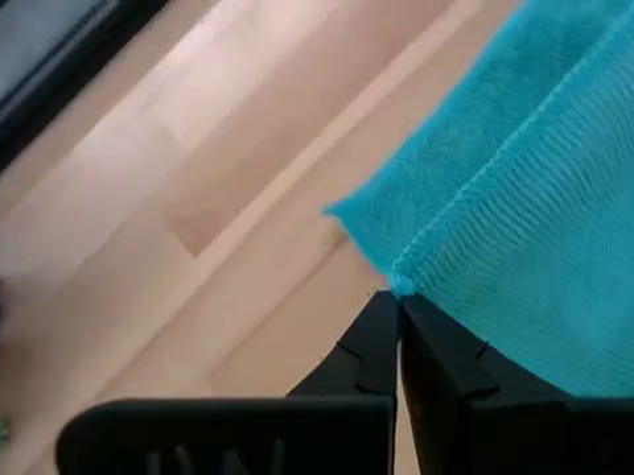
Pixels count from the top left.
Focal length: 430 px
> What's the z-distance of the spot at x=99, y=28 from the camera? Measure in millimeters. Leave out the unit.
255
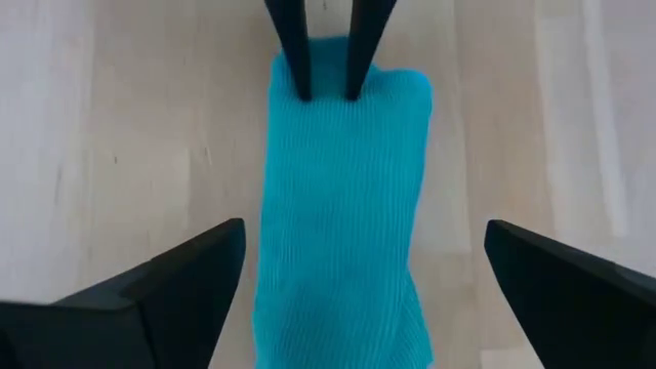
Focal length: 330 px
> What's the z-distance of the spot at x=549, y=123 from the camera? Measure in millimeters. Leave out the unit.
190
